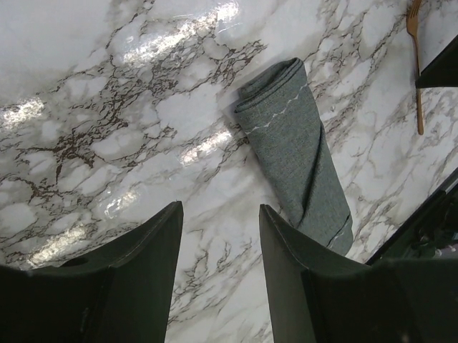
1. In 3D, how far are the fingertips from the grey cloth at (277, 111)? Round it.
14 centimetres
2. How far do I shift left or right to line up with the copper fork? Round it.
right: 25 centimetres
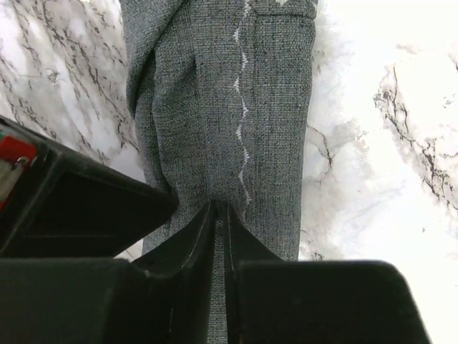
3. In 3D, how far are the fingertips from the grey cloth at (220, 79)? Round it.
7 centimetres
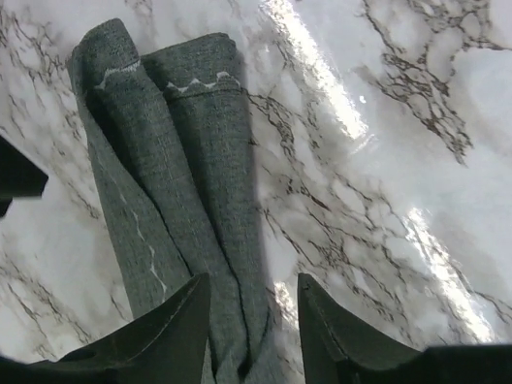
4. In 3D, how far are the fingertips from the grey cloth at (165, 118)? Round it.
10 centimetres
